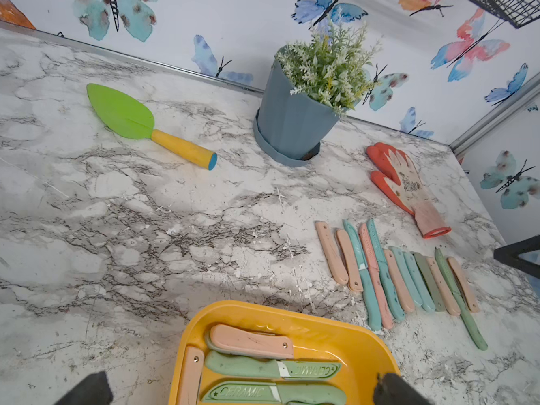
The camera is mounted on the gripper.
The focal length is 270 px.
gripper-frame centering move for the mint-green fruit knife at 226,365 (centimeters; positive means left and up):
1.1, -15.9
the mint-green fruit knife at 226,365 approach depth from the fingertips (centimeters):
13.3
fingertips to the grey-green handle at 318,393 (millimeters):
239
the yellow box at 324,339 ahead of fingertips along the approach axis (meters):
0.166
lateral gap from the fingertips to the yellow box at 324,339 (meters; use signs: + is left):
-0.100
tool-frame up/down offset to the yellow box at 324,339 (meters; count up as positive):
-0.160
